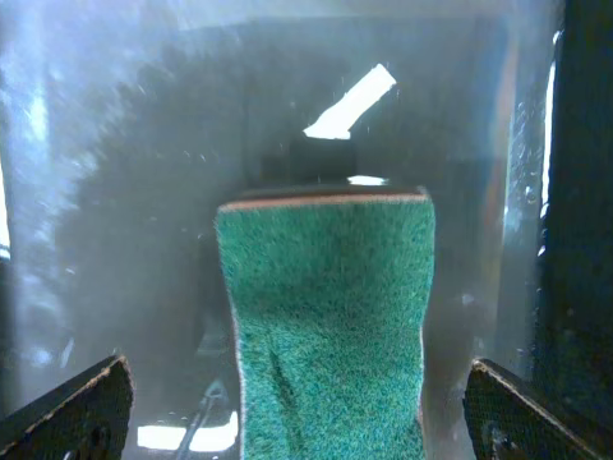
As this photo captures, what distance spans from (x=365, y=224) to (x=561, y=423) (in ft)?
0.183

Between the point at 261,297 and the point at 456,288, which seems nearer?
the point at 261,297

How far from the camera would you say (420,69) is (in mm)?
126

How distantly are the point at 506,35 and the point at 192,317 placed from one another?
0.132 metres

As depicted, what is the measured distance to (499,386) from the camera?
0.263ft

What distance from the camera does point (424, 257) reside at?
0.350ft

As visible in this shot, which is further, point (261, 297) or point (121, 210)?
point (121, 210)

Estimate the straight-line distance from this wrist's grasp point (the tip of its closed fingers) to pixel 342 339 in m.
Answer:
0.018

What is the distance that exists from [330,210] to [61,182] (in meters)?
0.089

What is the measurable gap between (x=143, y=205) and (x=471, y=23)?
115mm

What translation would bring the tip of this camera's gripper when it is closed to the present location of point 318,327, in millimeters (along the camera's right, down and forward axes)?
(6, -9, 12)

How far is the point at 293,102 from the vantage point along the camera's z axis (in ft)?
0.417

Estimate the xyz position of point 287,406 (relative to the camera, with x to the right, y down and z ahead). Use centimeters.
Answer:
(-0.5, 4.7, 11.0)

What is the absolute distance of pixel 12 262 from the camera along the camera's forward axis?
0.439 ft

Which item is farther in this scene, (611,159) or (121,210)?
(121,210)

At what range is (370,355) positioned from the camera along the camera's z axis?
108 mm

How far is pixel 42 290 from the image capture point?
0.444 feet

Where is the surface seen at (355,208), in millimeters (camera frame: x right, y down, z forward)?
(12, -5, 103)

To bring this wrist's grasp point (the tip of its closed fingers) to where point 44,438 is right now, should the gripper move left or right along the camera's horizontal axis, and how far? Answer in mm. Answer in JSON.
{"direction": "left", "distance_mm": 38}

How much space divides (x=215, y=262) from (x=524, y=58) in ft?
0.374

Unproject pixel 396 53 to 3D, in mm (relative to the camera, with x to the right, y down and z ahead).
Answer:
(27, -53, 125)

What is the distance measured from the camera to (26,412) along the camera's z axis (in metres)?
0.066

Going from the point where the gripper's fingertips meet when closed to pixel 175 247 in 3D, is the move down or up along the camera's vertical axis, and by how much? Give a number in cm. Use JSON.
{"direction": "up", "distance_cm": 2.9}

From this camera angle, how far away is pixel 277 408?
0.111 metres

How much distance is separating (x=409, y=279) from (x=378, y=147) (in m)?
0.044
